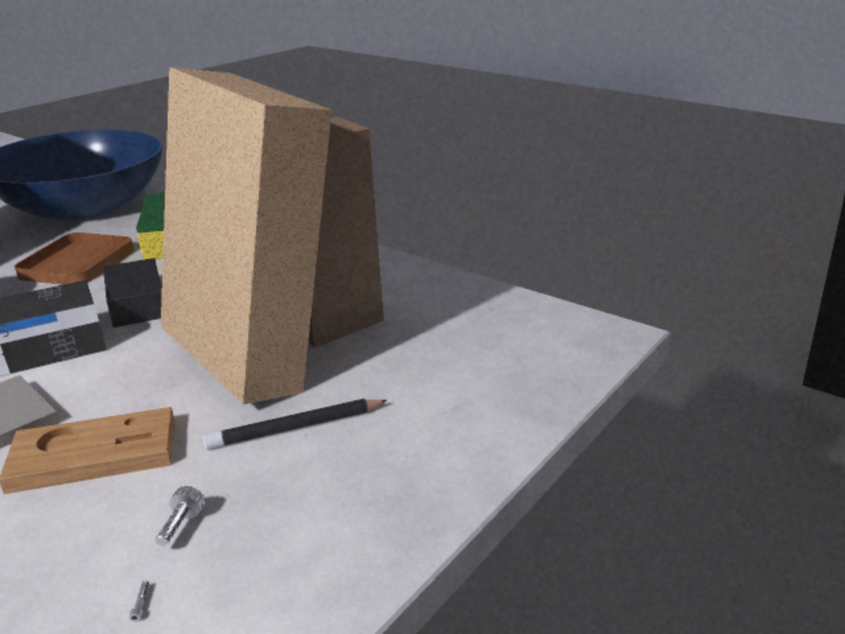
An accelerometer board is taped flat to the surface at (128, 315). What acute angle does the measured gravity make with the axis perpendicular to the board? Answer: 90 deg
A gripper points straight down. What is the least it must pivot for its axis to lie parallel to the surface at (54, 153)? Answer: 29 deg
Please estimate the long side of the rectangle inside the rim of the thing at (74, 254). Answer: 0.087 m
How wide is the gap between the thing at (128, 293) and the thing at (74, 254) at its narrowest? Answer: 0.034 m
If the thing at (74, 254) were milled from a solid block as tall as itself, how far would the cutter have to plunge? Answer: 0.011 m
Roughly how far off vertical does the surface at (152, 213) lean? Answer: 90 deg
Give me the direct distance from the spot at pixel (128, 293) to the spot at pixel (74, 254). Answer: 0.179 m
